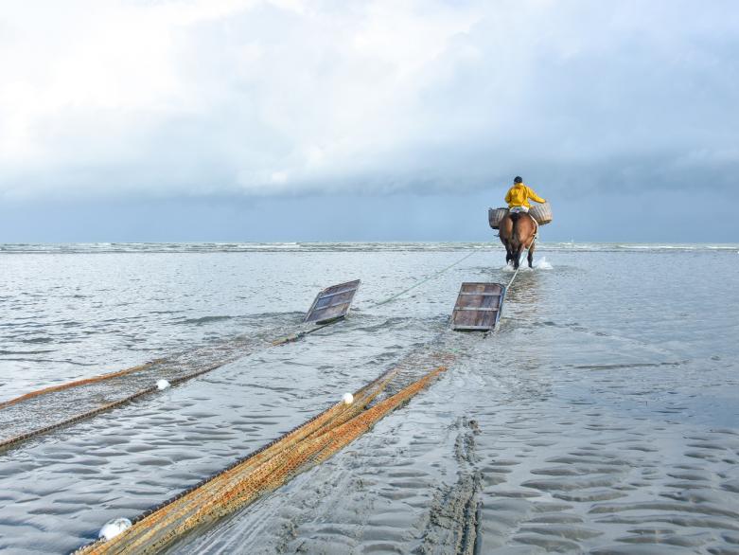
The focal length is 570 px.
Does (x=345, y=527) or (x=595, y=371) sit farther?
(x=595, y=371)

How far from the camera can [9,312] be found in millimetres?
14884

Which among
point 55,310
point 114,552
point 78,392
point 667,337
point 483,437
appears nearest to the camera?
point 114,552

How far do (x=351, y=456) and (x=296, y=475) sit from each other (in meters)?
0.58

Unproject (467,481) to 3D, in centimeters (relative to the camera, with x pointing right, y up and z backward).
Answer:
(72, -150, -418)

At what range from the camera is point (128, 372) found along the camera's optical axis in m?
7.99

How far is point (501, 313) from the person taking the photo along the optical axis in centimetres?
1284

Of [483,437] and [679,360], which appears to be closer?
[483,437]

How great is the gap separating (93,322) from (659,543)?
41.4 ft

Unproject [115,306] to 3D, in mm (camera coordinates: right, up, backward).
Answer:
(-7132, -815, -16003)

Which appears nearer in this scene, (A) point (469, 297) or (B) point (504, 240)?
(A) point (469, 297)

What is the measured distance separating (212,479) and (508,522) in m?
2.09

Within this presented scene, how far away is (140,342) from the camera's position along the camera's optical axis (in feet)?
34.7

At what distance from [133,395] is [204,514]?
3535mm

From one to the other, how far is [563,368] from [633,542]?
4.81 meters

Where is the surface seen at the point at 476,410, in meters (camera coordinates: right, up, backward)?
(1.14, -1.42, -6.05)

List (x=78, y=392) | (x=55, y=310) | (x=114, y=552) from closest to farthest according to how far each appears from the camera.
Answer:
(x=114, y=552)
(x=78, y=392)
(x=55, y=310)

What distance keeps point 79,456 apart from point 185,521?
1.89 meters

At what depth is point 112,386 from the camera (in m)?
7.18

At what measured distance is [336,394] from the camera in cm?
681

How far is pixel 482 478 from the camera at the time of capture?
423 cm

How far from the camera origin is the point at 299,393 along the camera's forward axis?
6920mm

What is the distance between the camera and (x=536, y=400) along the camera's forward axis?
642cm
